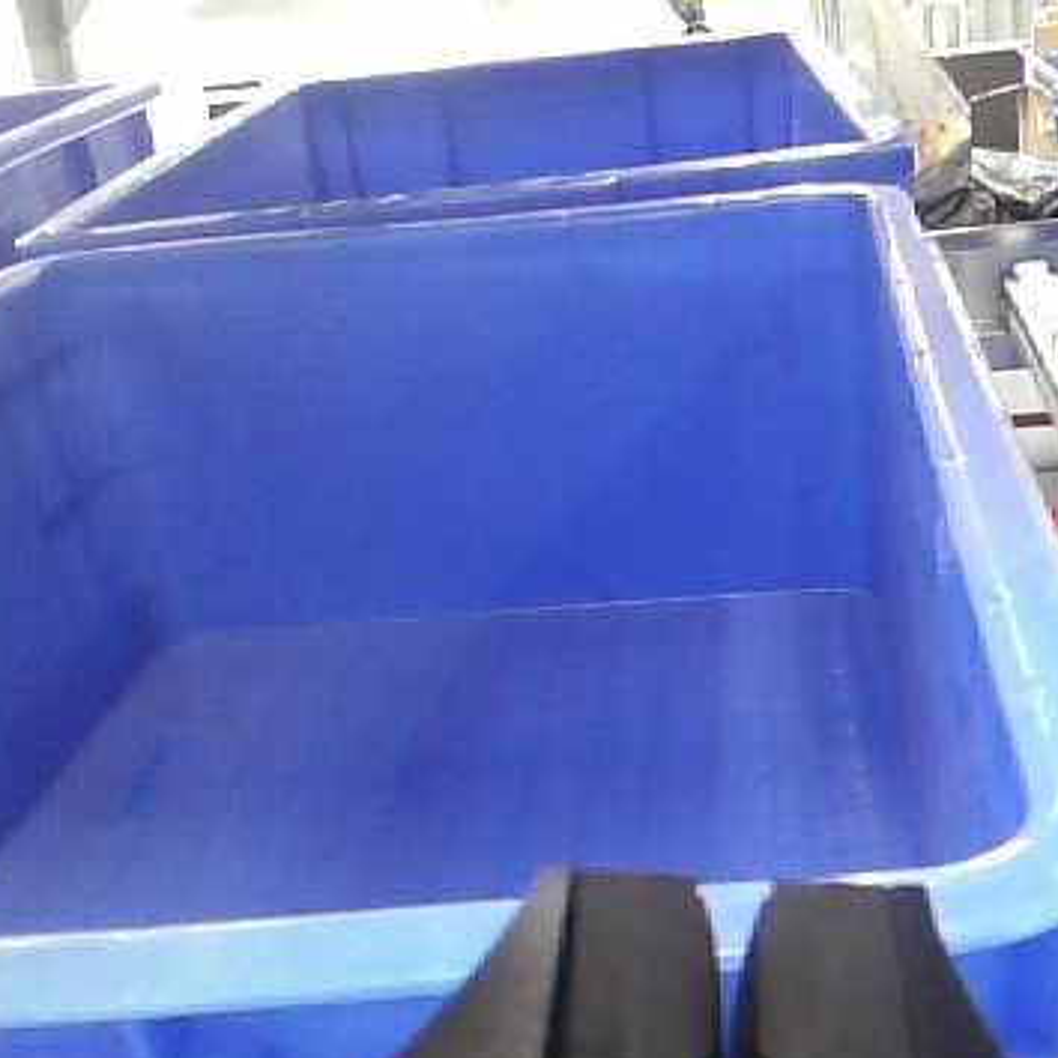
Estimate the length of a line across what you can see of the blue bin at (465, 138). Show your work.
True size ≈ 34.7 cm
Endpoints: (147, 165), (864, 105)
Size in pixels = √((864 - 147)² + (165 - 105)²) = 720 px
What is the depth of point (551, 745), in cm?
51.6
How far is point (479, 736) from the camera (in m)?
0.524
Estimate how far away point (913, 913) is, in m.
0.119
